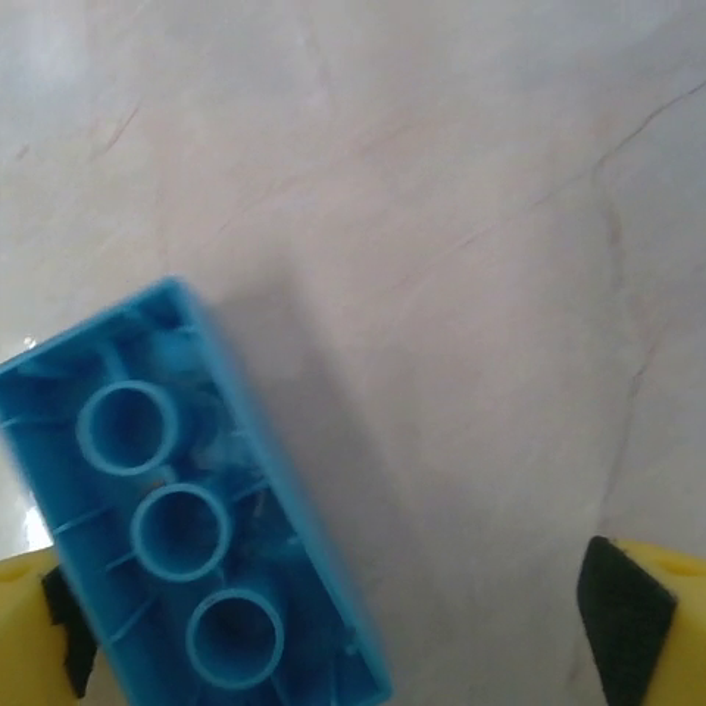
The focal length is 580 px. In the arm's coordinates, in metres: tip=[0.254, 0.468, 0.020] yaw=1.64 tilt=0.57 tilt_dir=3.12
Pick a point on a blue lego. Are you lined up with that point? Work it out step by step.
Blue lego: at (205, 574)
Going straight down, the gripper lands at: (343, 573)
Offset right in the image ≈ -0.019 m
Offset up in the image ≈ 0.004 m
Image right, in the arm's axes = (cos(yaw), sin(yaw)) = (cos(1.64), sin(1.64)) = (-0.069, 0.998)
Image up, in the arm's axes = (-sin(yaw), cos(yaw)) = (-0.998, -0.069)
Move = offset right · image right + offset up · image up = -0.019 · (-0.069, 0.998) + 0.004 · (-0.998, -0.069) = (-0.003, -0.019) m
Goal = tip + move = (0.254, 0.468) + (-0.003, -0.019) = (0.251, 0.449) m
Length of the move = √((-0.003)² + (-0.019)²) = 0.019 m
Lined up (within 0.02 m)? 0.019 < 0.02, so yes
